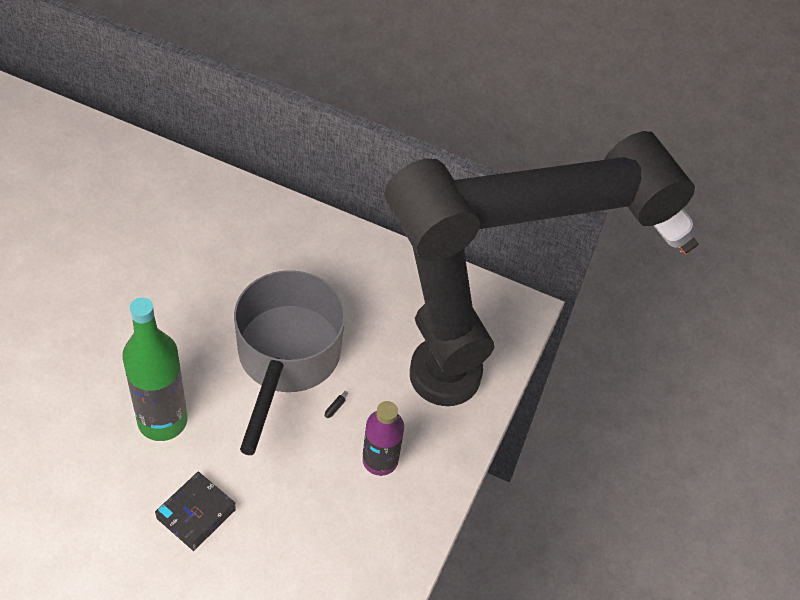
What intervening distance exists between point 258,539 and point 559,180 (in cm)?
66.7

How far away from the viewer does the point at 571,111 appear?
3364mm

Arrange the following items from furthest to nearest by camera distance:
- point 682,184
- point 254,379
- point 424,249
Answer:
point 254,379 > point 682,184 > point 424,249

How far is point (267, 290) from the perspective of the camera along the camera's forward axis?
180.2cm

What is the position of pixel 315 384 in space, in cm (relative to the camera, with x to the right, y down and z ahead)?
(-13.3, 13.3, 176.9)

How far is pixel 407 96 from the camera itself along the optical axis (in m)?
3.35

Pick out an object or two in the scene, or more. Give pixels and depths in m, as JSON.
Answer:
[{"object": "bottle", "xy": [154, 376], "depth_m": 1.547}, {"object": "pot", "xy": [286, 332], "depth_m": 1.822}]

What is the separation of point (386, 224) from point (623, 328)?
1.04 metres

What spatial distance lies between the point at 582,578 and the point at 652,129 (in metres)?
1.44

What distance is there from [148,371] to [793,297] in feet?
6.71

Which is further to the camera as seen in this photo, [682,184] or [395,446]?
[395,446]

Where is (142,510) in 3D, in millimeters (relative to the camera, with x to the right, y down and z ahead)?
(-373, 305, 1631)

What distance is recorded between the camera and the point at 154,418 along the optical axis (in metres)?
1.64

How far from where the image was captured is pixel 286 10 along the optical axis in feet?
11.55

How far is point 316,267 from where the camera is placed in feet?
6.26

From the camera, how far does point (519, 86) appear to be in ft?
11.18

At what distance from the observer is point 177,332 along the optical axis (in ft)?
5.94

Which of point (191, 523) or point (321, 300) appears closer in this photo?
point (191, 523)
